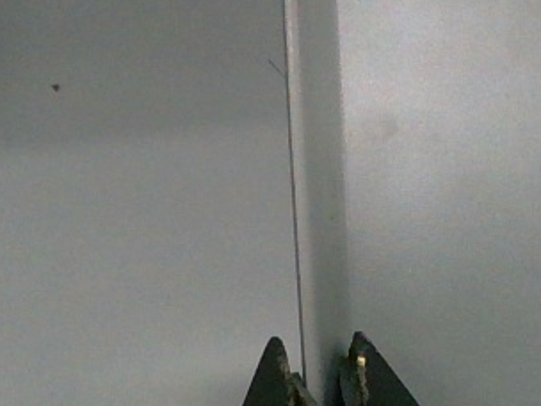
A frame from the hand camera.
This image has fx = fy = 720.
Prompt: From this vantage point, how far off is the surface at 378,333? A rough figure will do. Tell me briefly.
Response: Roughly 0.11 m from the viewpoint.

Prompt: How far off is the surface at 356,371 from whoever took this picture? A rough figure will do. Answer in a sentence.
Response: I'd estimate 0.08 m.

Prompt: How far do you reckon the surface at 499,121 is from the surface at 356,371? A rough figure will do. Tell me briefly.
Response: Around 0.05 m.

Prompt: From this vantage point, how far off is the surface at 433,321? A rough figure will do. Tell me briefly.
Response: Somewhere near 0.11 m.

Prompt: what is distance of the surface at 321,98 to the camera
A rough figure will do. Answer in a sentence.
Response: It's roughly 0.12 m from the lens.

Prompt: Let me know whether the surface at 385,284 is farther from the camera than 0.2 m. (yes/no)
Response: no

Prompt: Estimate the true distance between the surface at 378,333 and the surface at 290,29. A rough figure will do. Tell me briefly.
Response: Best guess: 0.05 m.

